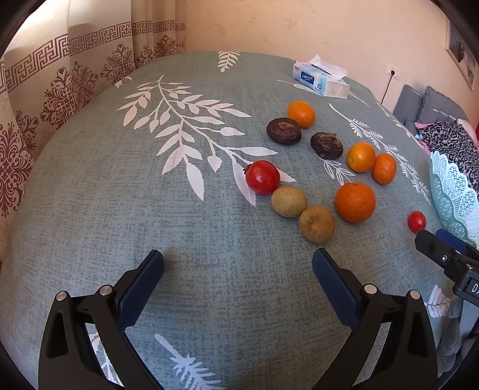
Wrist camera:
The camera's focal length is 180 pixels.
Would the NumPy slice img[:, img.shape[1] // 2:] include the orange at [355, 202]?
Yes
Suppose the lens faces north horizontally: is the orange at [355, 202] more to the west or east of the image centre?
East
